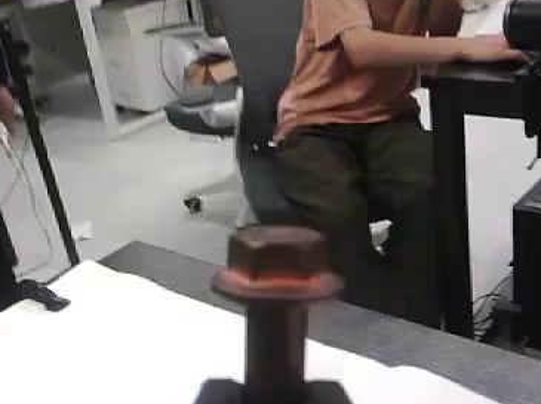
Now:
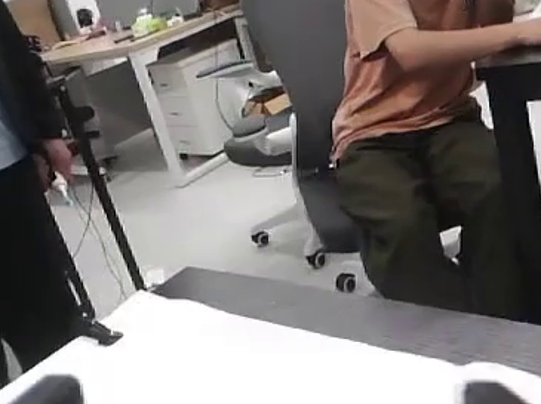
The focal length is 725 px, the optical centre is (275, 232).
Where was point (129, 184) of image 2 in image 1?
[61, 130]
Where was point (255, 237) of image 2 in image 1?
[188, 202]
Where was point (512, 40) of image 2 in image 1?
[457, 54]
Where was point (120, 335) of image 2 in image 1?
[67, 302]
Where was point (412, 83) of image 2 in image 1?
[360, 78]
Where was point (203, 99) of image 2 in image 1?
[146, 54]
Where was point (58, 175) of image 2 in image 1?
[0, 123]
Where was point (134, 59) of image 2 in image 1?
[78, 1]
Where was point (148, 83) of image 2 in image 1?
[91, 28]
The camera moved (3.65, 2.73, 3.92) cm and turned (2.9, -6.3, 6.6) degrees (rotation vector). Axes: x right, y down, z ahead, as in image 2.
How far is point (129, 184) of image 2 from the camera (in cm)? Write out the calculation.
Same point in image 1: (61, 130)
Lens distortion: small
With the camera's turn undone = (61, 130) rotated by (-2.9, 6.3, -6.6) degrees = (138, 189)
Parallax in x = 138 − 129 = 9 px, too small to triangulate
Depth ≈ 381.1 cm
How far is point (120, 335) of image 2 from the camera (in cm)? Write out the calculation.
Same point in image 1: (67, 302)
Lens distortion: small
With the camera's turn undone = (67, 302) rotated by (-2.9, 6.3, -6.6) degrees = (161, 356)
Parallax in x = 161 − 120 = 41 px
Pixels from centre = 161 − 275 = -114 px
Depth = (focal length × move right − pixels from centre × move ahead) / parallax = (725 × 3.65 − (-114) × 3.92) / 41 = (2646.25 − (-446.88)) / 41 = 3093.13 / 41 = 75.4 cm
